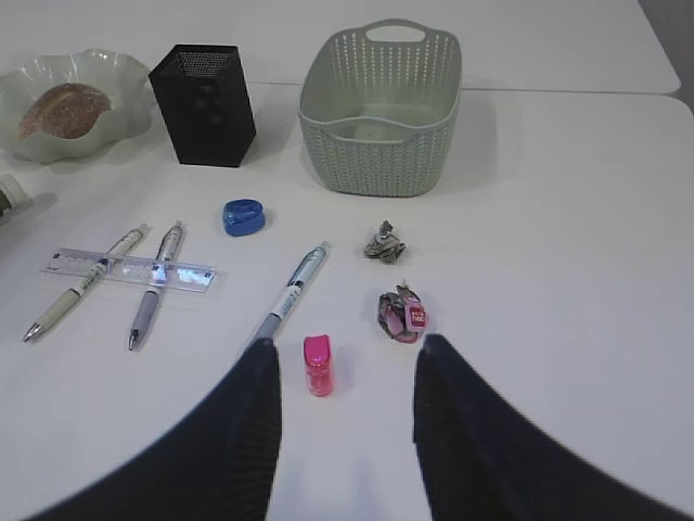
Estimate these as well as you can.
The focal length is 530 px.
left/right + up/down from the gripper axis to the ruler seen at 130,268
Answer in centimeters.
left 18.8 centimeters, then down 15.1 centimeters
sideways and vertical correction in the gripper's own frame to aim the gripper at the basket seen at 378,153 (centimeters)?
right 4.0 centimeters, then down 5.9 centimeters
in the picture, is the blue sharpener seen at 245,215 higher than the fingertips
yes
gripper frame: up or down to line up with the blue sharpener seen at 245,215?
down
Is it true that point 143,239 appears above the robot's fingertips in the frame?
yes
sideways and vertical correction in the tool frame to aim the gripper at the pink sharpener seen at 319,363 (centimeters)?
left 1.4 centimeters, then down 15.7 centimeters
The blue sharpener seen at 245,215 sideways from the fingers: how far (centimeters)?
left 8.7 centimeters
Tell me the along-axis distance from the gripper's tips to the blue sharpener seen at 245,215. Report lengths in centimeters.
37.7 centimeters
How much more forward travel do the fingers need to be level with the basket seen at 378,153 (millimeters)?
384 millimeters
